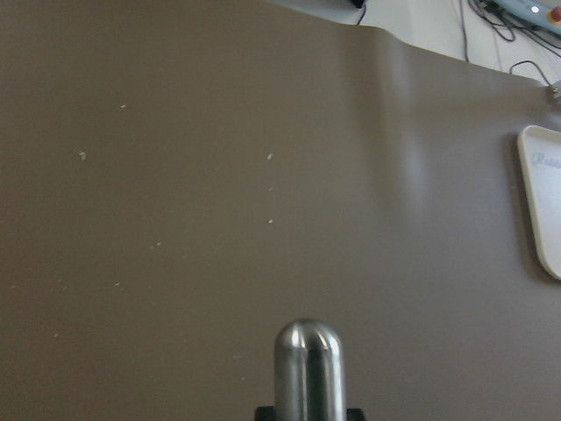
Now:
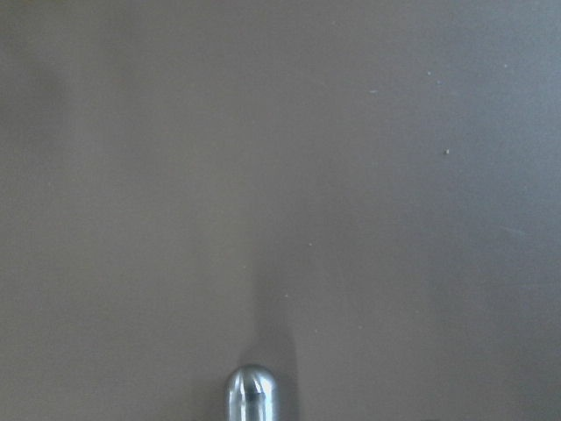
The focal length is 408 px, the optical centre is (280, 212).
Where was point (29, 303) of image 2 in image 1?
out of view
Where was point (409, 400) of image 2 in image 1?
out of view
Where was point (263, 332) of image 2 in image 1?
out of view
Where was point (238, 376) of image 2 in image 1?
out of view
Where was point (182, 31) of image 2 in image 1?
out of view
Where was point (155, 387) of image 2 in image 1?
out of view
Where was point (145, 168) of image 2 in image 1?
out of view
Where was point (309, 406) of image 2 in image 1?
out of view
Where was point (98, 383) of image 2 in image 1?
out of view
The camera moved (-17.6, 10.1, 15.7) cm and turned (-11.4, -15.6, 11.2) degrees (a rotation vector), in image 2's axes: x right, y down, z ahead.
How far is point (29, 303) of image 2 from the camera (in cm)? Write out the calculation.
Same point in image 1: out of view, so can't triangulate
Depth by eye ≈ 18.4 cm
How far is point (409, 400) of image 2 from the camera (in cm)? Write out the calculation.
Same point in image 1: out of view, so can't triangulate
Depth by eye ≈ 18.9 cm
